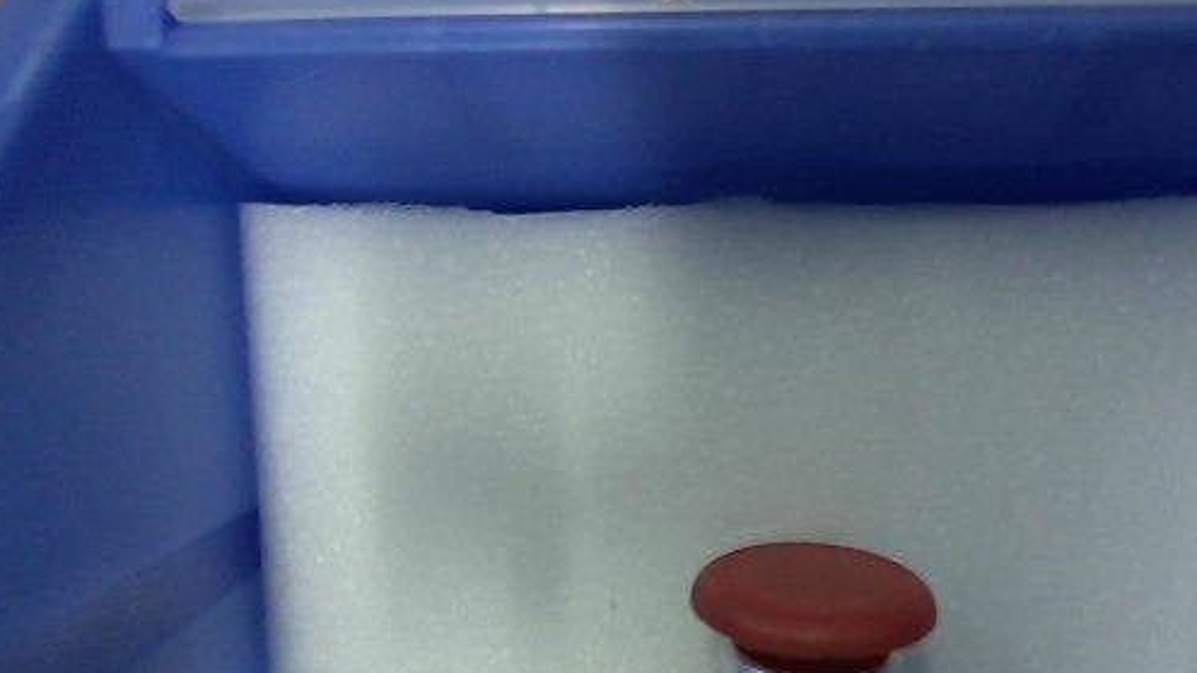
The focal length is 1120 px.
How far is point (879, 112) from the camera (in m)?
0.17
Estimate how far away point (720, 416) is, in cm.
19.5
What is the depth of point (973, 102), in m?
0.17
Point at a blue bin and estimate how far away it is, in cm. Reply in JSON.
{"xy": [117, 126], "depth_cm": 15.3}
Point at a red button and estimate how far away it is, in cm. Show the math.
Pixel: (807, 609)
Endpoints: (696, 610), (935, 610)
Size in the image = 935 - 696 = 239 px
Actual size ≈ 3.7 cm
Distance = focal length × actual size / size in the image = 1120 × 3.7 / 239 = 17.3 cm
